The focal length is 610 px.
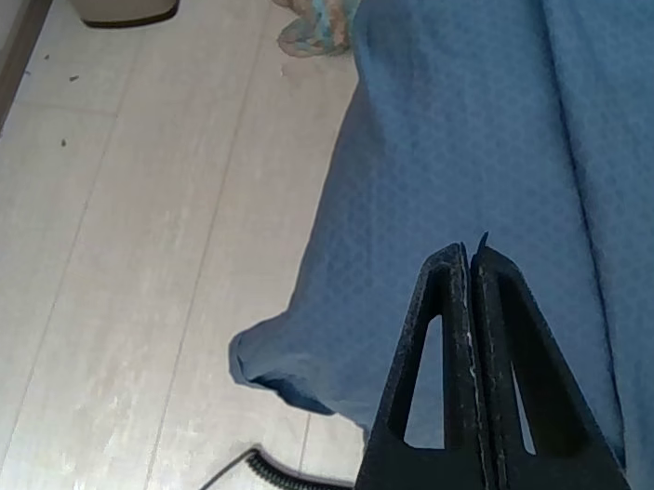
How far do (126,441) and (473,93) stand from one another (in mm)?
754

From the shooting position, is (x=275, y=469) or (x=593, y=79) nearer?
(x=593, y=79)

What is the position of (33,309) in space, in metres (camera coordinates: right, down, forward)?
(-0.428, 0.097, 0.956)

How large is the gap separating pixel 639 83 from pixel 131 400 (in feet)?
2.64

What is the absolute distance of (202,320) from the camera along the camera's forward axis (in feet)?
3.01

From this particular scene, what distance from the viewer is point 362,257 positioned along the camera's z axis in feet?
1.06

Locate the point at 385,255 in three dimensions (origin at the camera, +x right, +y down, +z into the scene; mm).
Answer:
(31, 5, 316)

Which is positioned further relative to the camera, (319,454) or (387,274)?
(319,454)

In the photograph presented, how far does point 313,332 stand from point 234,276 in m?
0.60

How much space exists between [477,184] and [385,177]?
0.05m

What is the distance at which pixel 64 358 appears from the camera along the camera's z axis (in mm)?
926

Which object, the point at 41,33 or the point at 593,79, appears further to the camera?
the point at 41,33

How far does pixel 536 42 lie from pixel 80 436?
0.83 metres

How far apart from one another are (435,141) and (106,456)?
0.75 meters

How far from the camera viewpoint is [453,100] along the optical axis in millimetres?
314

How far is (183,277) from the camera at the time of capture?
94.2 centimetres

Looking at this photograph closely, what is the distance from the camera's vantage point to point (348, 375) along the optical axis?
0.35 metres

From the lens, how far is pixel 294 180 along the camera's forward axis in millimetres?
968

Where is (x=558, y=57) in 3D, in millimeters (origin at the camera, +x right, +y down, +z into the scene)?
(111, -90, 283)

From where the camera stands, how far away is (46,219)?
999mm

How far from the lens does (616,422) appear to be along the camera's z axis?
301mm
